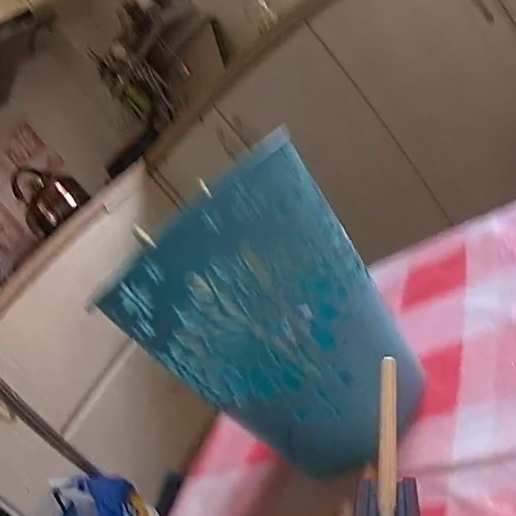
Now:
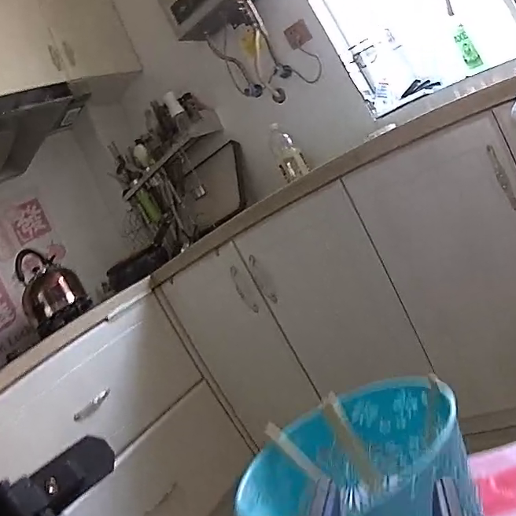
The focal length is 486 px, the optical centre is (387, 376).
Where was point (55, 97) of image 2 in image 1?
[21, 26]
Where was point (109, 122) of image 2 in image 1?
[83, 32]
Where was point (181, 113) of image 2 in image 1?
[151, 5]
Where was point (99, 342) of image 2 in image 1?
[101, 232]
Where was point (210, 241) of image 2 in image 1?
[193, 111]
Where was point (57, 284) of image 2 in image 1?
[56, 192]
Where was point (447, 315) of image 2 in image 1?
[438, 138]
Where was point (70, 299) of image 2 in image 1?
[71, 202]
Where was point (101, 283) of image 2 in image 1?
[103, 180]
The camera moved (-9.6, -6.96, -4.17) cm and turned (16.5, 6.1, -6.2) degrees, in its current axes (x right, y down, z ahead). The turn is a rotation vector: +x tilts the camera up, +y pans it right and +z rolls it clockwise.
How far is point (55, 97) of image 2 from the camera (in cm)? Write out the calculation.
Match in image 1: (21, 26)
Lens distortion: too large to triangulate
Estimated depth ~ 114.0 cm
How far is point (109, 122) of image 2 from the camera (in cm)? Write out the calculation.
Match in image 1: (83, 32)
Lens distortion: too large to triangulate
Estimated depth ~ 163.2 cm
